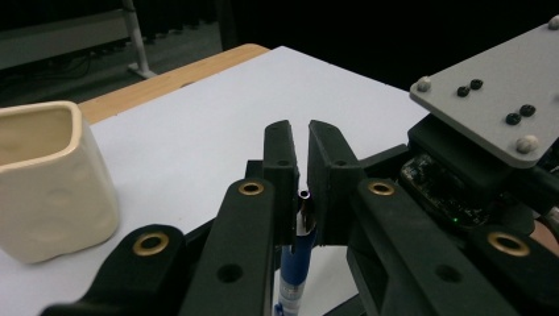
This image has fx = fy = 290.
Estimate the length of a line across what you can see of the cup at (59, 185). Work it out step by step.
True size ≈ 13.0 cm
Edges: (59, 102), (59, 254)
Size in pixels = 254 − 102 = 152 px
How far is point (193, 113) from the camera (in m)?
0.434
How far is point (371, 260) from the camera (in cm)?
7.7
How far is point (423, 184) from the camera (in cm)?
15.2
